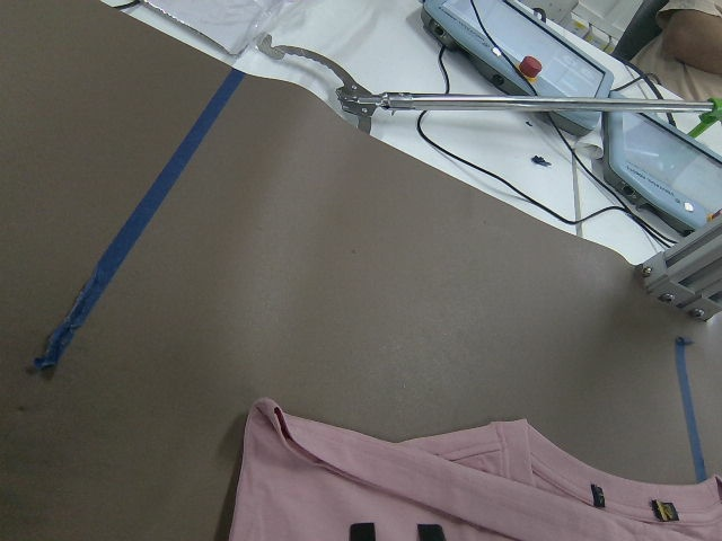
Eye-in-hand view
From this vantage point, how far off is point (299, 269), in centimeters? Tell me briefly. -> It's roughly 31.5 cm from the lens.
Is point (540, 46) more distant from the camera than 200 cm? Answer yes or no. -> no
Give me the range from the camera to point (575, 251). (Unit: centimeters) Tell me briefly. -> 43.4 cm or so.
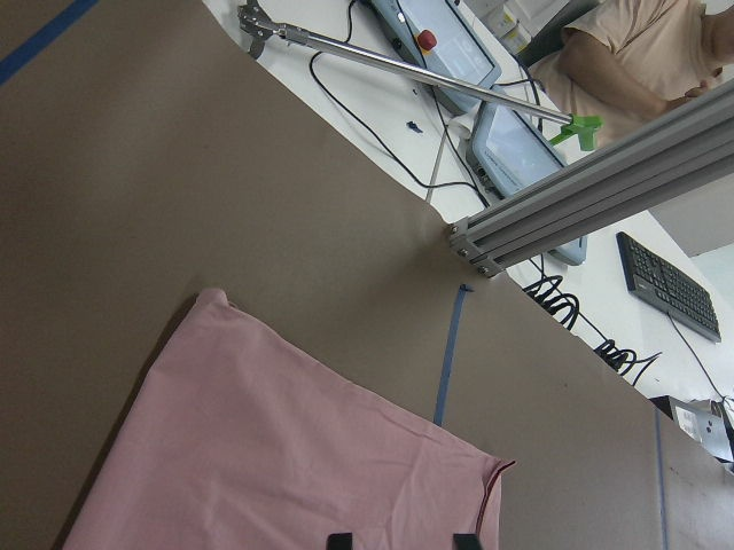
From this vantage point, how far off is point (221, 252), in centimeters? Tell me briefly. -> It's roughly 37.8 cm from the lens.
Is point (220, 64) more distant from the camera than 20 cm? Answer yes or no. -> yes
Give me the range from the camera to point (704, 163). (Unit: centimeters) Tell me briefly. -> 40.0 cm or so.
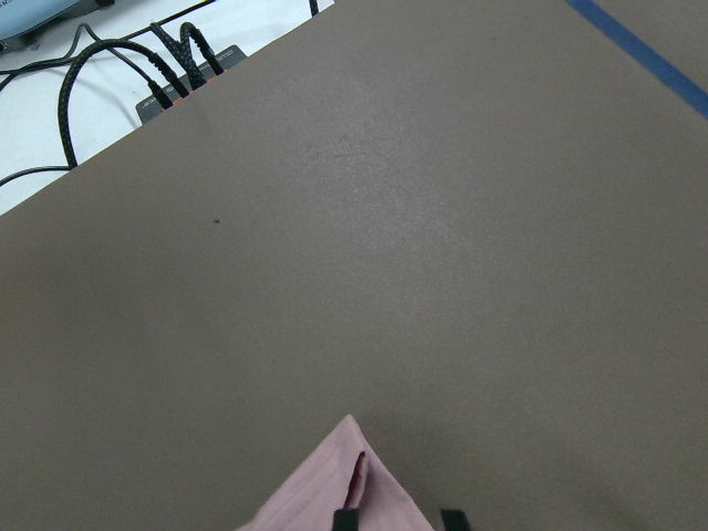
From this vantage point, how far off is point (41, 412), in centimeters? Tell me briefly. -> It's roughly 22.9 cm from the lens.
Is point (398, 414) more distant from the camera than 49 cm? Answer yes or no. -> no
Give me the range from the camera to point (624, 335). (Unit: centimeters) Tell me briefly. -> 20.2 cm or so.
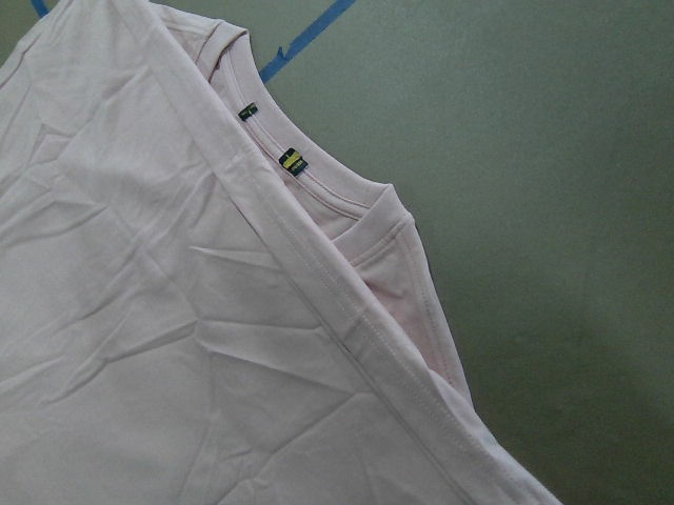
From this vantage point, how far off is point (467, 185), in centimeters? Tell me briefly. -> It's roughly 25.0 cm from the lens.
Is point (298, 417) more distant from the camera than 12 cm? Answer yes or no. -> yes
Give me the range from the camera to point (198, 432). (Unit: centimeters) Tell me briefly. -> 27.4 cm or so.
